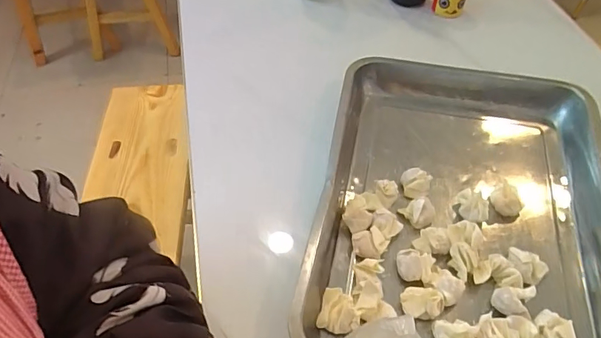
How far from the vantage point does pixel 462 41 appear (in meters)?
0.603

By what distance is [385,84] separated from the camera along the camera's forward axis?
0.545 meters

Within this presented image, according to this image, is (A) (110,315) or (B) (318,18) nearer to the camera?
(A) (110,315)

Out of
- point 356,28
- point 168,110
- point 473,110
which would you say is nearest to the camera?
point 473,110

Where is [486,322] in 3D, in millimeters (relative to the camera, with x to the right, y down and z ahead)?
(154, 127, 372)

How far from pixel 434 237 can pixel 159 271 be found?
0.255m

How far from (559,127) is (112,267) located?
478mm

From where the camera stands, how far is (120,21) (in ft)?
4.799

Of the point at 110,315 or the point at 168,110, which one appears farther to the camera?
the point at 168,110

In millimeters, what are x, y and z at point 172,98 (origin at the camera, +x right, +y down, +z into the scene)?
(-265, -146, 928)

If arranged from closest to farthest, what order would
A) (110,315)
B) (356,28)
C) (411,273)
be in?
(110,315) → (411,273) → (356,28)

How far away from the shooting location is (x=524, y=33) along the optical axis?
60.4cm

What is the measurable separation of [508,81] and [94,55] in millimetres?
1470

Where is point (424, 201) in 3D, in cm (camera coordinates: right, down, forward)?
(12.2, 3.3, 44.4)

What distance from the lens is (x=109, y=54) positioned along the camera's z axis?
1598mm

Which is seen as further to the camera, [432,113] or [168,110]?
[168,110]

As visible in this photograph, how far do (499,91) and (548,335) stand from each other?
276 mm

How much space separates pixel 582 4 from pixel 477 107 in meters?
1.314

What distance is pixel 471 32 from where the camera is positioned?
0.607 m

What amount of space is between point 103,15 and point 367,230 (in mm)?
1336

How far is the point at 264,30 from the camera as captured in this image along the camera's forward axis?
713 millimetres

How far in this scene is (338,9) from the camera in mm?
681

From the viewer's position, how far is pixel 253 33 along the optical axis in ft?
2.388
